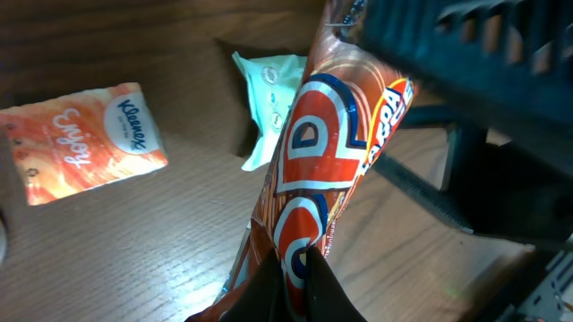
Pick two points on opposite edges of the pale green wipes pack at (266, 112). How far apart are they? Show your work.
Physical size ≈ 7.5 cm
Edges: (264, 163), (269, 57)
Apparent size = √((269 − 264)² + (163 − 57)²) = 106 px
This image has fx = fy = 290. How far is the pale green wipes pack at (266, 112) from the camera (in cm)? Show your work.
Distance = focal length × physical size / apparent size = 290 × 7.5 / 106 = 20.5 cm
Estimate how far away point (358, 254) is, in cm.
27.6
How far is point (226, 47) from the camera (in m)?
0.216
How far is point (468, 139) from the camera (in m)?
0.140
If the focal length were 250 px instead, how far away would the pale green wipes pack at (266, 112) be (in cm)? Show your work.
Distance = focal length × physical size / apparent size = 250 × 7.5 / 106 = 17.7 cm
